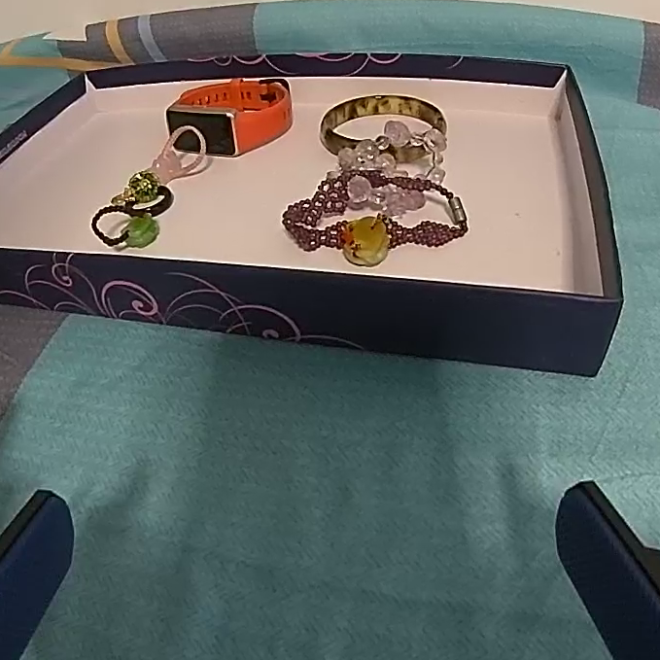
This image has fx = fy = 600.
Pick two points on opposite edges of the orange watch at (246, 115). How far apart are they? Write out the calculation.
True size ≈ 6.4 cm
Edge pixels: (168, 129), (292, 108)
Apparent size = √((292 − 168)² + (129 − 108)²) = 126 px
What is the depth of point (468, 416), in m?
0.165
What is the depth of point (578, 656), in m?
0.111
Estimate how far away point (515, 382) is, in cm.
17.1
